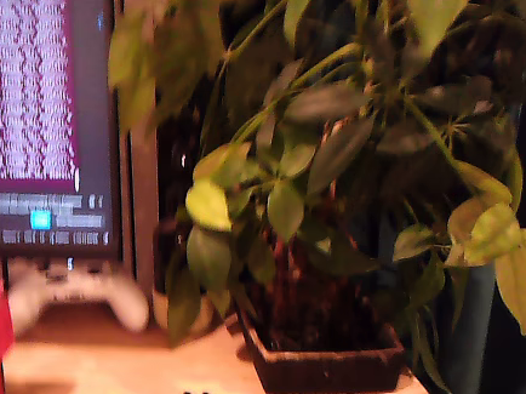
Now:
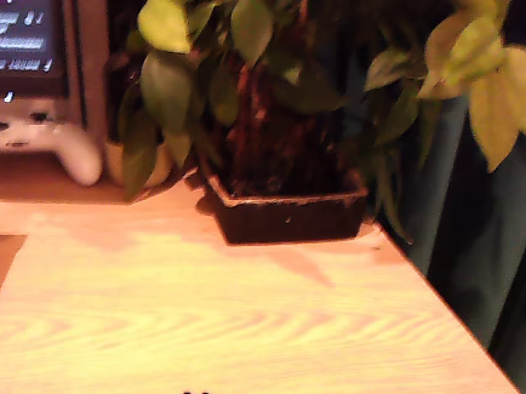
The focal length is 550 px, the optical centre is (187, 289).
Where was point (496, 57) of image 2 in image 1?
[515, 237]
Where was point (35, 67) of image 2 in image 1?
[95, 240]
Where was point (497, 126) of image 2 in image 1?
[524, 296]
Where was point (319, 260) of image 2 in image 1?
out of view
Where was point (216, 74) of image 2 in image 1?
[254, 242]
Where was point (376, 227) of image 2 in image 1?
[415, 379]
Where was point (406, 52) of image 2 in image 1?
[430, 228]
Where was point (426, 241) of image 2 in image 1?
[470, 389]
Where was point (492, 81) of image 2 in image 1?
[514, 257]
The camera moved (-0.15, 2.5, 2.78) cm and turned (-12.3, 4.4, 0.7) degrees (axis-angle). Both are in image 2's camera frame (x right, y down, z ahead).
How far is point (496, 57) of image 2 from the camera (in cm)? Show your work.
Match in image 1: (515, 237)
Lens distortion: small
Without the rotation = (515, 237) rotated by (12.3, -4.4, -0.7) degrees = (472, 114)
Parallax in y = 114 − 57 = 57 px
Pixels from centre = 114 − 289 = -175 px
Depth = (focal length × move down − pixels from centre × move ahead) / parallax = (550 × 2.5 − (-175) × 2.78) / 57 = (1375 − (-486.5)) / 57 = 1861.5 / 57 = 32.7 cm
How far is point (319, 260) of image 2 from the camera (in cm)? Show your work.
Match in image 1: out of view, so can't triangulate
Depth ≈ 44.6 cm
